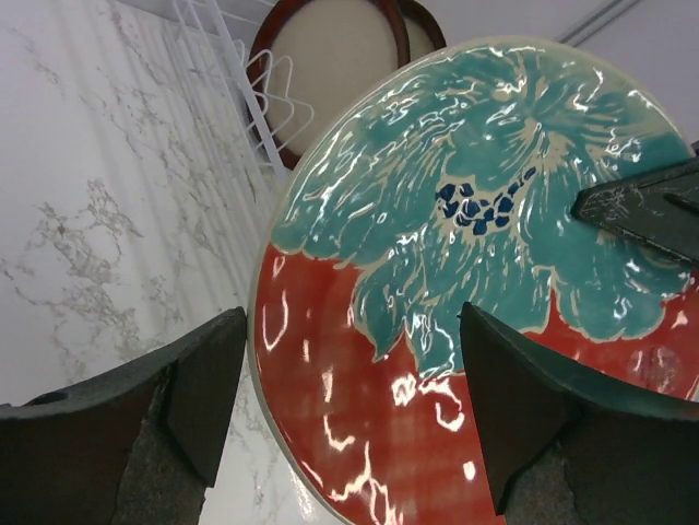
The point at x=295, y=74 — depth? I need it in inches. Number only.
18.2
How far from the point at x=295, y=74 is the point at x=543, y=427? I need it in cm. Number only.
45.9
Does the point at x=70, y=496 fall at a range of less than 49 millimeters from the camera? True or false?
False
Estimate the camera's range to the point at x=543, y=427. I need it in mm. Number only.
82
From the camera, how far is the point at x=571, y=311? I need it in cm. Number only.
20.1
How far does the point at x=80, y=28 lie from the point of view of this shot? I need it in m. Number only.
0.399
